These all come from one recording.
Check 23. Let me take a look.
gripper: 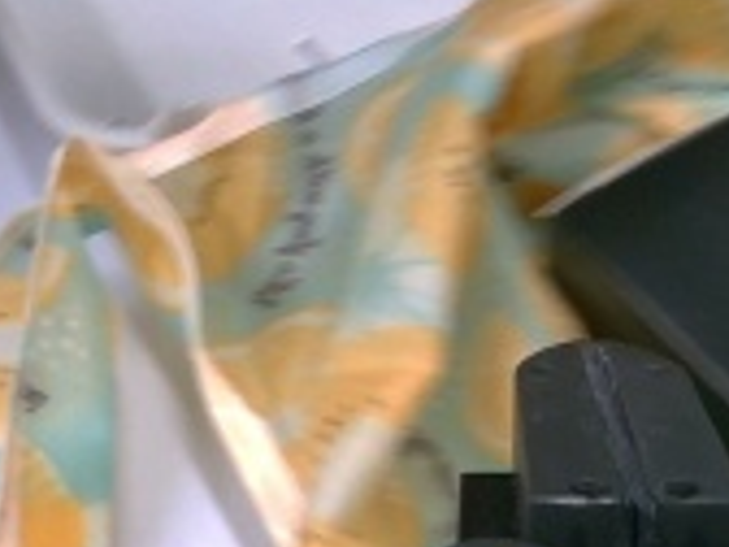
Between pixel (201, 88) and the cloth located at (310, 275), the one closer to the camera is the cloth located at (310, 275).
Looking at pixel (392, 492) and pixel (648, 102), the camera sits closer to pixel (392, 492).
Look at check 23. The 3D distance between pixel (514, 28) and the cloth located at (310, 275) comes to 5.8 centimeters.
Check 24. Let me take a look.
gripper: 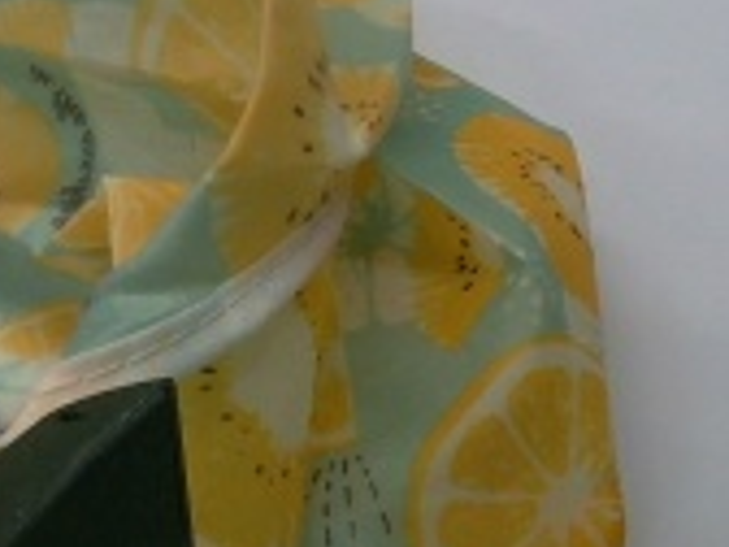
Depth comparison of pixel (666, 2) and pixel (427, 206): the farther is pixel (666, 2).
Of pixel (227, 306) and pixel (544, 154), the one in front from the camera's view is pixel (227, 306).
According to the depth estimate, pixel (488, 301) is 14.8 centimeters from the camera.
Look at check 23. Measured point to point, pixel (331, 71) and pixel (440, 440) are 9.7 centimeters apart.
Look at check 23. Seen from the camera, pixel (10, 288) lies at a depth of 18.8 centimeters.
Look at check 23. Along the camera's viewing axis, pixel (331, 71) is 20.6 centimeters out.
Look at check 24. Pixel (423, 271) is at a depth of 16.0 centimeters.
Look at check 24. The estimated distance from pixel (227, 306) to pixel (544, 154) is 8.3 centimeters.
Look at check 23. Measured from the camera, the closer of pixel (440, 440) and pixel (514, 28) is pixel (440, 440).
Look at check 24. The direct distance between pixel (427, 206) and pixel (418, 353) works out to 2.4 centimeters.
